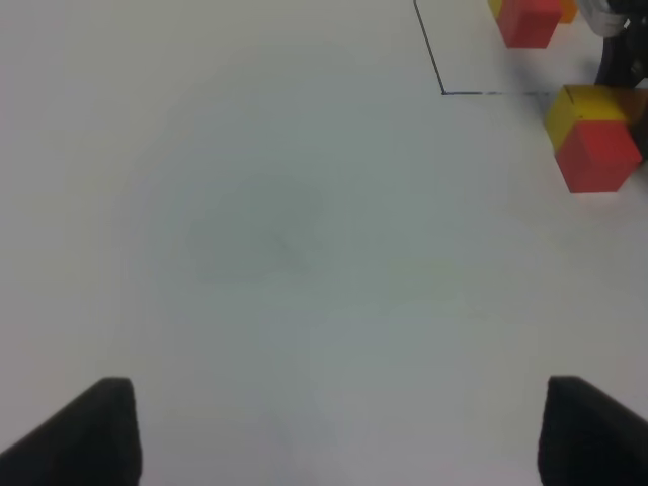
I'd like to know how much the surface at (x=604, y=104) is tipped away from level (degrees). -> 7
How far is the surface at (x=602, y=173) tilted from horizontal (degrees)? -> 88
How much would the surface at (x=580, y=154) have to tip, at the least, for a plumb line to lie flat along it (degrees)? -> 1
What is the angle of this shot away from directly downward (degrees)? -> 35
